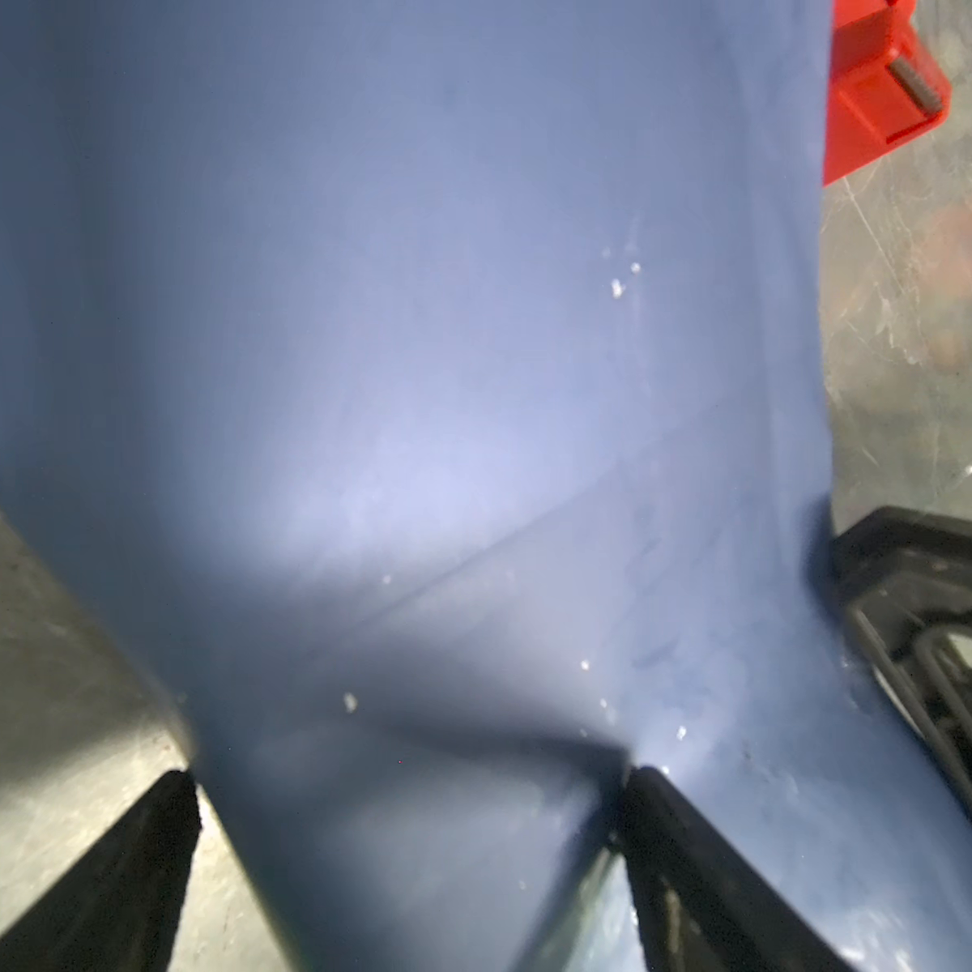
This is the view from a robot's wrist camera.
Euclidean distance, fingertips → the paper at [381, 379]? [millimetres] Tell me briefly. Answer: About 74 millimetres straight-line.
